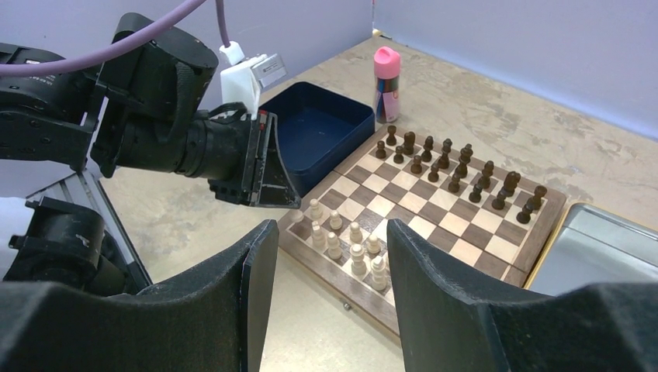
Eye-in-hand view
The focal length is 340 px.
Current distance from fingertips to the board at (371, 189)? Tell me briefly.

The gap is 13.2 inches.

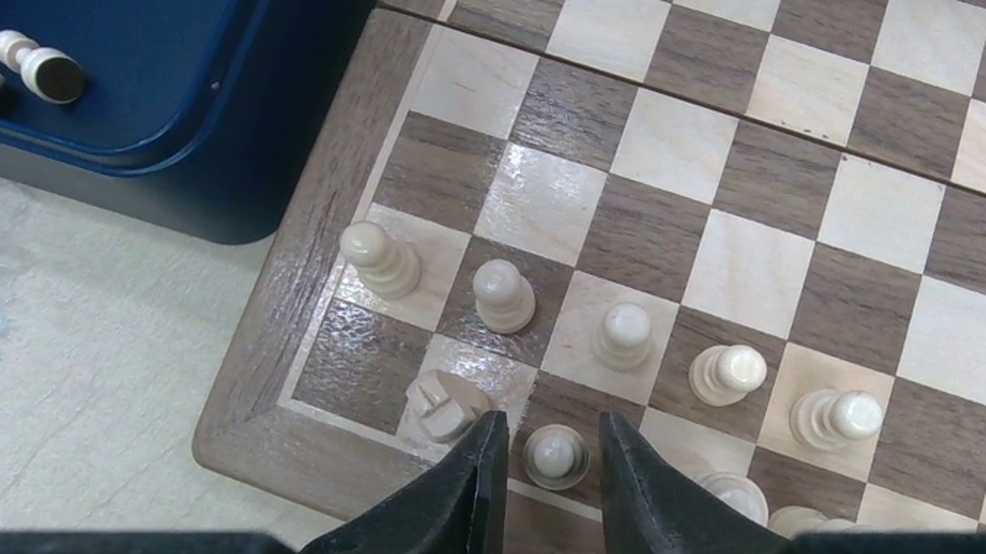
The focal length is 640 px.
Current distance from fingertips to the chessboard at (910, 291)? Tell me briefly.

The gap is 4.2 inches.

